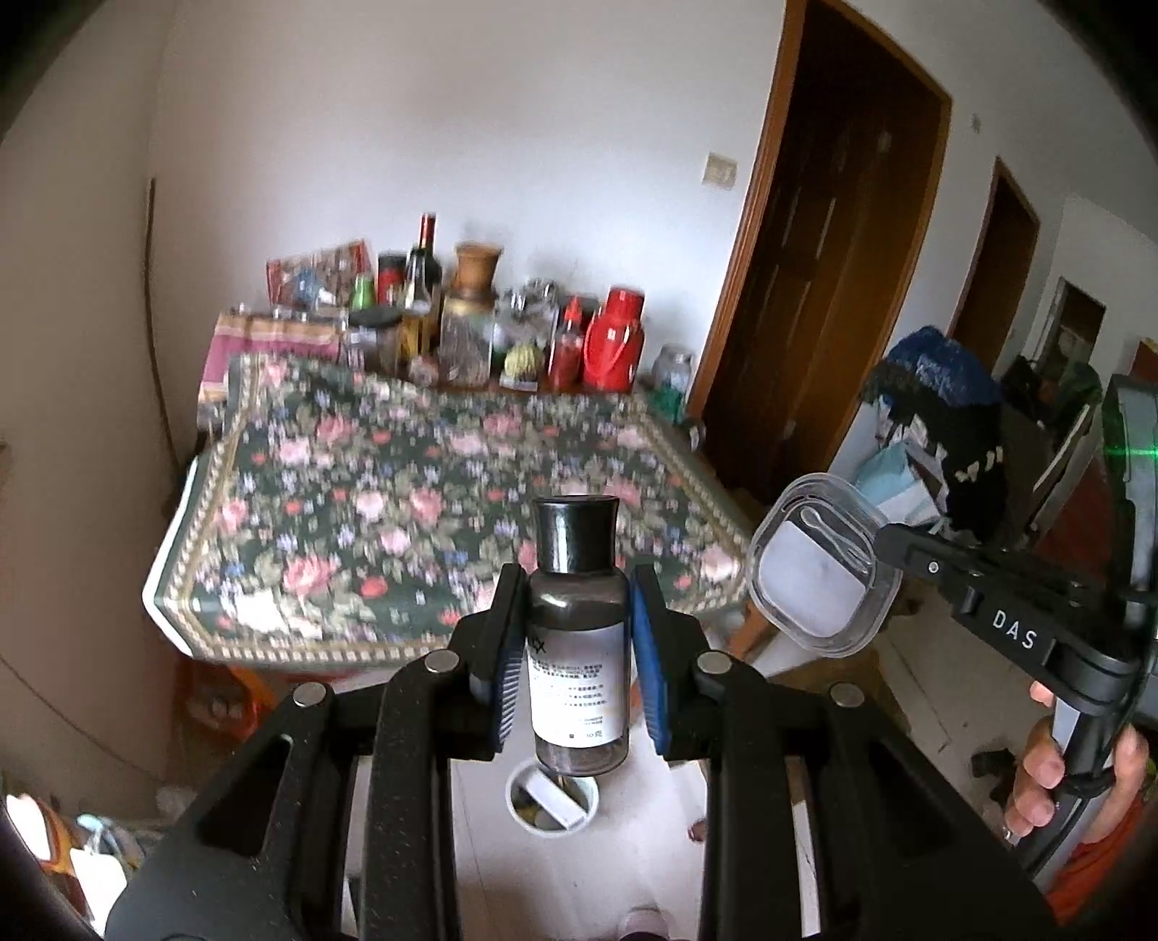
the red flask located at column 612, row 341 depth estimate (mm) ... 752
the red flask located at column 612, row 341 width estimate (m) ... 0.102
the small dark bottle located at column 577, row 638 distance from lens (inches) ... 4.0
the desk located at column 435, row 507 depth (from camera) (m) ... 0.508
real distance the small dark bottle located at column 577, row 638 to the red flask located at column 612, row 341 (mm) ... 703
